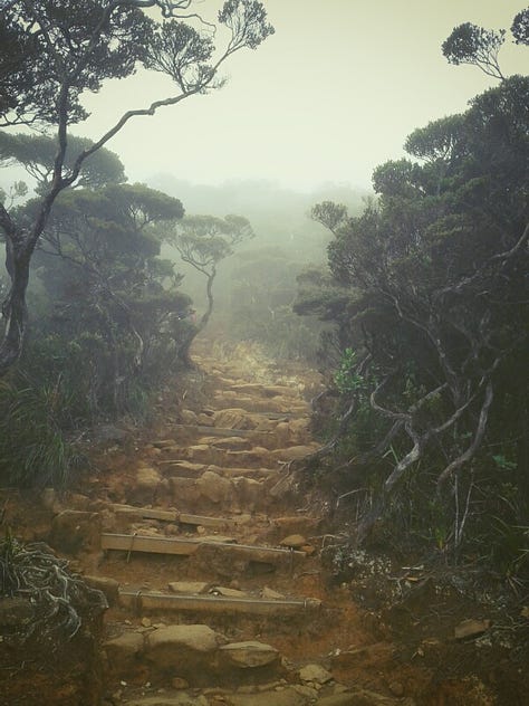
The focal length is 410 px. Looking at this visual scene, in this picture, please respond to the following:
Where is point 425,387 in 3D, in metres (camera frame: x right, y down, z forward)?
(3.04, 0.64, 7.68)

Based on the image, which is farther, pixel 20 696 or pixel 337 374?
pixel 337 374

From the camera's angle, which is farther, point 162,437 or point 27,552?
point 162,437

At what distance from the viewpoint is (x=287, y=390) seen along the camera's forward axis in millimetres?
13914

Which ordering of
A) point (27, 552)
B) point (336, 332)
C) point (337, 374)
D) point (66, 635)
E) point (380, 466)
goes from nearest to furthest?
point (66, 635) < point (27, 552) < point (380, 466) < point (337, 374) < point (336, 332)

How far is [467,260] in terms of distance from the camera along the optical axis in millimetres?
7445

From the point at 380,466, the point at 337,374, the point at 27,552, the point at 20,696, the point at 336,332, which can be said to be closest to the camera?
the point at 20,696

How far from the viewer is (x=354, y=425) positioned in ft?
25.0

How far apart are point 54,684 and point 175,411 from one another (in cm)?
820

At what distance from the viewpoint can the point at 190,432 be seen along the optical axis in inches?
407

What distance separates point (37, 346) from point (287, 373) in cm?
911

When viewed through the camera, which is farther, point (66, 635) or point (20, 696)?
point (66, 635)

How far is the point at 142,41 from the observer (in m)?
8.71

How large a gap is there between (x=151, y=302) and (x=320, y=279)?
6059 millimetres

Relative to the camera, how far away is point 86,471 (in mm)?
7355

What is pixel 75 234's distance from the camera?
46.0 feet

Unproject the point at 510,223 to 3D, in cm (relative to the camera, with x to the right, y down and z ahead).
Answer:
(438, -230, 726)

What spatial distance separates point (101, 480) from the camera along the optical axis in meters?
7.42

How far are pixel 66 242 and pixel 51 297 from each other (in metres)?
2.40

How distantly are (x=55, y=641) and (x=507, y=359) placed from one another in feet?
23.2

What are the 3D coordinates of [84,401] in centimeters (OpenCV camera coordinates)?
(-390, 105, 882)

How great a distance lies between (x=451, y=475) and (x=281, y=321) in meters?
14.0

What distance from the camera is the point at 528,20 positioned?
668cm
